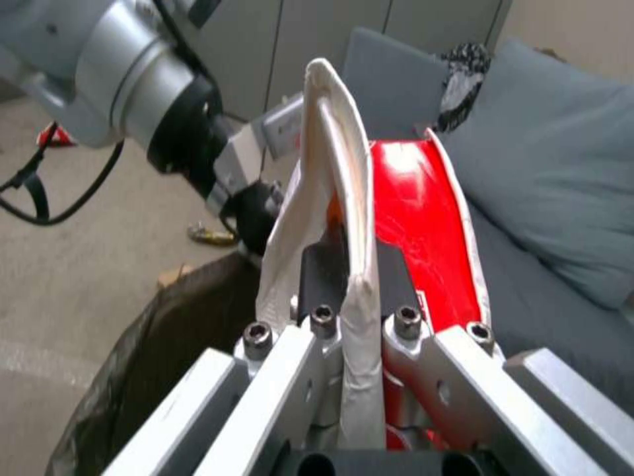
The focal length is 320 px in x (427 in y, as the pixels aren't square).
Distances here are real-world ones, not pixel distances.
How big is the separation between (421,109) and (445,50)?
0.297 meters

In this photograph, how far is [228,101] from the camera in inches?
70.69

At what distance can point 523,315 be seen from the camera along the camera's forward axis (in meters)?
0.614

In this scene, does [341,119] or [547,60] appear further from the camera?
[547,60]

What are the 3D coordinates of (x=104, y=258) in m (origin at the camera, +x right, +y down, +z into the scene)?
(-0.542, 0.043, 0.815)

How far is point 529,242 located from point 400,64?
95.5 centimetres

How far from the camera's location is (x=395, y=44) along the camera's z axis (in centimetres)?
152.9

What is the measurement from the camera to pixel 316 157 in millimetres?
141

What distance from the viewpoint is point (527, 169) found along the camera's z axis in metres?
0.878

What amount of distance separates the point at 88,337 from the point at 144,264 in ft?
0.679

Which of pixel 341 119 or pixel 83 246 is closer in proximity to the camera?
pixel 341 119

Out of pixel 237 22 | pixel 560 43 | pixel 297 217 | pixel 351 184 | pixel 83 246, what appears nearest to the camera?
pixel 351 184

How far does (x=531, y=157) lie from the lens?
0.884 meters

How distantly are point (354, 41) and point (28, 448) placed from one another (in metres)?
1.536

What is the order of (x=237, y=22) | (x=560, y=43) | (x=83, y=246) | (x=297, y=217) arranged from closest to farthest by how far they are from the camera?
(x=297, y=217)
(x=83, y=246)
(x=560, y=43)
(x=237, y=22)

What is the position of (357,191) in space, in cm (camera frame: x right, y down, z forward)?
(1.4, -1.2, 11.2)

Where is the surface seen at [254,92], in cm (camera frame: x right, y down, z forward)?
(-34.6, -58.9, 176.3)

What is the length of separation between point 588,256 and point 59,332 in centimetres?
116.1

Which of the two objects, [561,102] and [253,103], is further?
[253,103]

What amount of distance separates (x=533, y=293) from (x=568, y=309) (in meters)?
0.080

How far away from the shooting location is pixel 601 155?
773 mm

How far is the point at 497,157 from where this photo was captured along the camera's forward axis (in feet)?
3.129

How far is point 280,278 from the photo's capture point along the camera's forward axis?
0.167 meters
